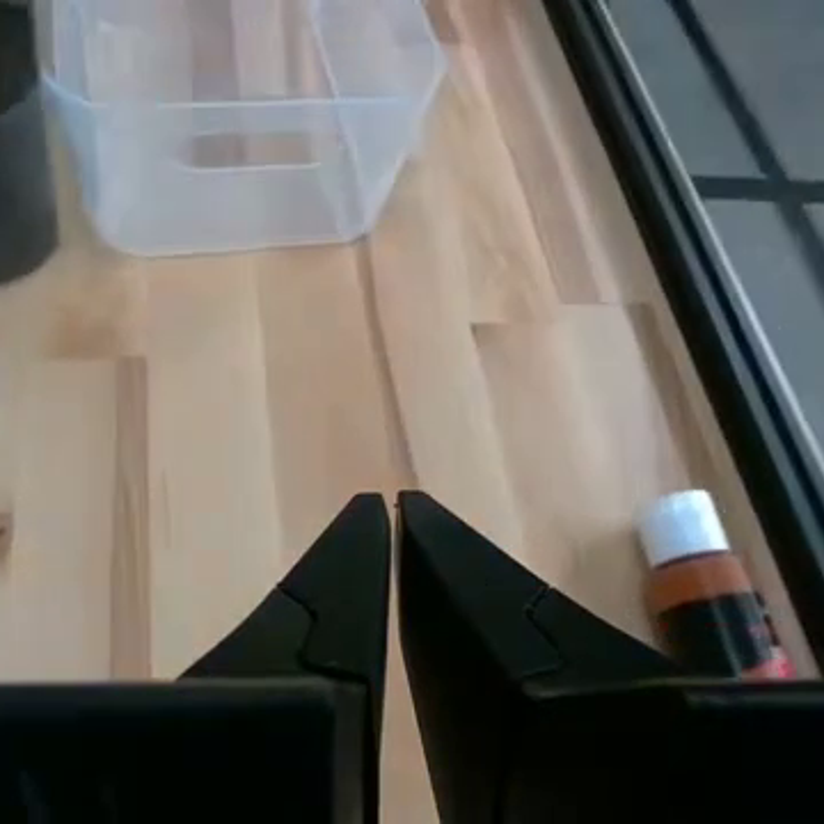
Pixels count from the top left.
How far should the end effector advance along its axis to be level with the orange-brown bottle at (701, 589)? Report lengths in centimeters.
10.6

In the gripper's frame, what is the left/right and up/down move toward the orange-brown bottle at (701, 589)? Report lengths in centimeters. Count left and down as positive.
[-10.7, 8.3]

